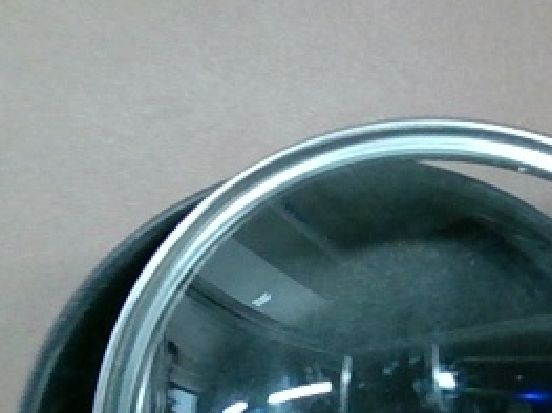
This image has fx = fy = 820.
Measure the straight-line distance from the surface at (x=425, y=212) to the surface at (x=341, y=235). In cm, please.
2.0
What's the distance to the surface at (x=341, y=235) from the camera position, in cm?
19.0
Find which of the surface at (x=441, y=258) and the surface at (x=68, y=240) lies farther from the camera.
surface at (x=68, y=240)
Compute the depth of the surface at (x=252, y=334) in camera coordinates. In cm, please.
19.2
